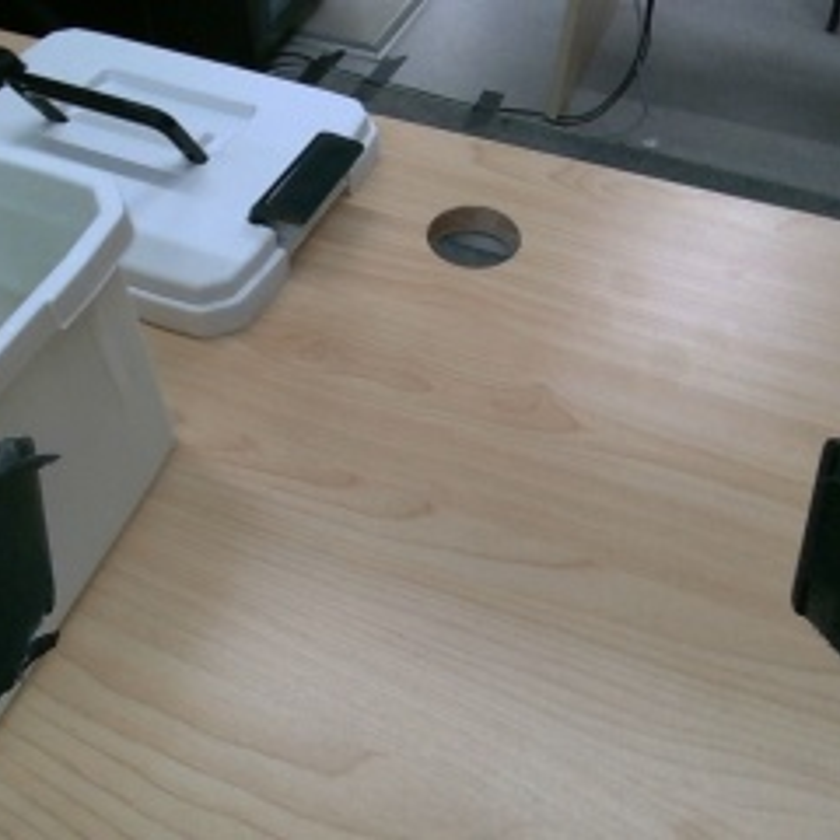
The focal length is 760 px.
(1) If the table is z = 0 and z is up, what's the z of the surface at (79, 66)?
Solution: 26 mm
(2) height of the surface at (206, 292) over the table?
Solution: 23 mm
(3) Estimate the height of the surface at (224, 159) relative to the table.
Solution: 29 mm
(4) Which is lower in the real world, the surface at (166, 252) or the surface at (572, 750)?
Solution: The surface at (572, 750)
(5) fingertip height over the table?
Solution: 177 mm
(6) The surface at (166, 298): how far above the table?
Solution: 17 mm
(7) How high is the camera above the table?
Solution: 273 mm
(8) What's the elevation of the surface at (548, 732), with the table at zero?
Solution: 0 mm
